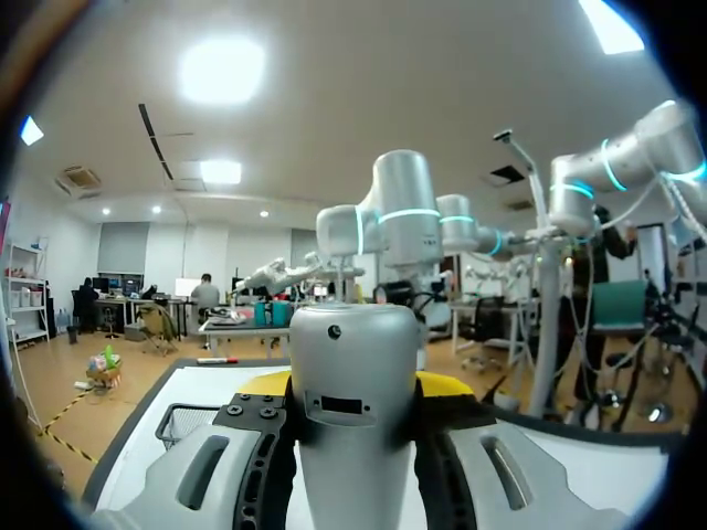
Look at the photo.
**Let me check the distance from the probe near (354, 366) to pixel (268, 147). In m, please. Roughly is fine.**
2.95 m

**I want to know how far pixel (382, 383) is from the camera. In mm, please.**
72 mm

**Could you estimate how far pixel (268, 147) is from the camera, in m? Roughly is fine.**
2.35 m

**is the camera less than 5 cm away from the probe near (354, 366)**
no

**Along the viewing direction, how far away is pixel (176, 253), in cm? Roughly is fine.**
375 cm

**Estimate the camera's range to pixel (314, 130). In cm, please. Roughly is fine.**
213 cm

